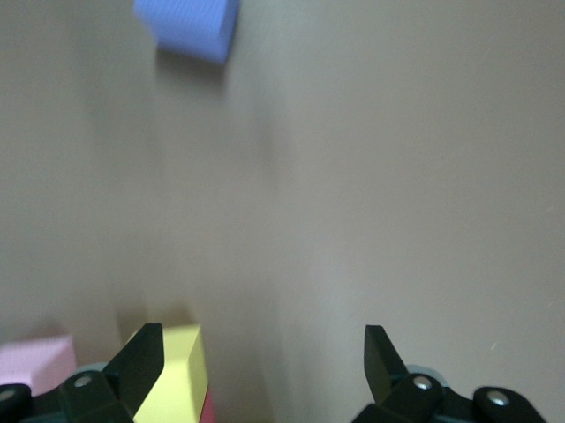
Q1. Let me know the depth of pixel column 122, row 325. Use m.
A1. 0.314 m

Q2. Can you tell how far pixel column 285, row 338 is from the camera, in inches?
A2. 12.9 in

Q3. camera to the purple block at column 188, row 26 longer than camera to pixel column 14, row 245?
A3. no

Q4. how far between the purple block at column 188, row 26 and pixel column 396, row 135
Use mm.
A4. 197 mm

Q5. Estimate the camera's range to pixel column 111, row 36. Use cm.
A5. 28.7 cm

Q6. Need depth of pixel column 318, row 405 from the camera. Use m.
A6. 0.338 m

